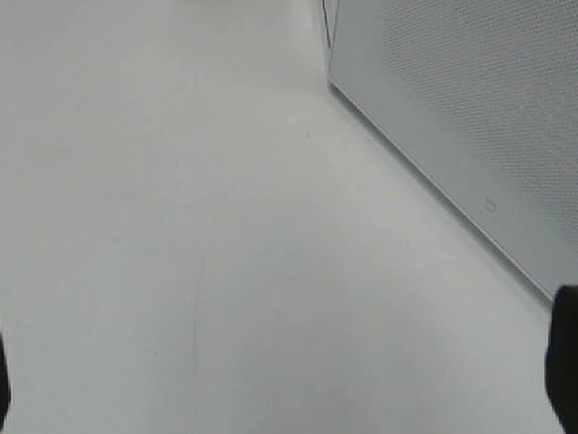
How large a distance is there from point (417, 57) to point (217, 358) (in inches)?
8.96

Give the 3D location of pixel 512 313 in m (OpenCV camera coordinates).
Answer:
(0.137, 0.059, 0.426)

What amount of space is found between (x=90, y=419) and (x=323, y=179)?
0.731ft

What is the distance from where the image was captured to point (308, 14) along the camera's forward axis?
24.14 inches

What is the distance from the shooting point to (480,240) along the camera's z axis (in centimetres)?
46.0

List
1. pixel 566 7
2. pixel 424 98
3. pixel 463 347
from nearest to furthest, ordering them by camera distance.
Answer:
pixel 566 7 < pixel 463 347 < pixel 424 98

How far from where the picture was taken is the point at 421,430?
1.236ft

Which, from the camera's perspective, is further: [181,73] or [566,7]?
[181,73]

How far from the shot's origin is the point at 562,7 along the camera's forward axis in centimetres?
32.5

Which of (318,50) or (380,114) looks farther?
(318,50)

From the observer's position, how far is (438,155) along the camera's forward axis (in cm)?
45.8

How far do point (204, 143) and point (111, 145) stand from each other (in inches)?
2.71

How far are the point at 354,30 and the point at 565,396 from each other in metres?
0.40

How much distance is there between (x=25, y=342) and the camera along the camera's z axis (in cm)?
39.4

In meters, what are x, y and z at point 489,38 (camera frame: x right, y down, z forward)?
(0.112, -0.100, 0.374)

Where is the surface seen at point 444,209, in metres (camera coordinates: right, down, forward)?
(0.109, -0.006, 0.476)

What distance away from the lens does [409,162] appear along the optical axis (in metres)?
0.50

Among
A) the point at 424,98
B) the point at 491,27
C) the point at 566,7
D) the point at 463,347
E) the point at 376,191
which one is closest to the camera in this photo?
the point at 566,7

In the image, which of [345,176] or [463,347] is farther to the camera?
[345,176]

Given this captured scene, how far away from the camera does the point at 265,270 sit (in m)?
0.43

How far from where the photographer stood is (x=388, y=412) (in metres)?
0.38

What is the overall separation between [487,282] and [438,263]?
0.105 feet

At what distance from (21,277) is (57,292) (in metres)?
0.03
